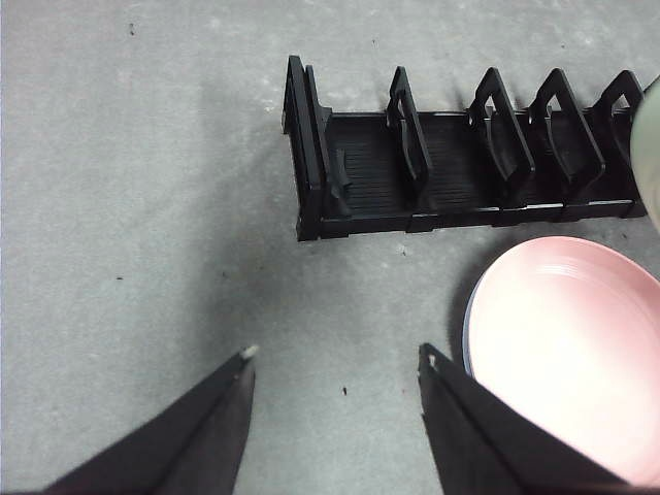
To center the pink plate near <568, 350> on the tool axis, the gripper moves 180 mm right and 133 mm down.
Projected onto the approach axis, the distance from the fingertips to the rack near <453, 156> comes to 321 mm.
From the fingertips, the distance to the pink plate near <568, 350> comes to 309 mm.
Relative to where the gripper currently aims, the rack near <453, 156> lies 103 mm right and 0 mm up.
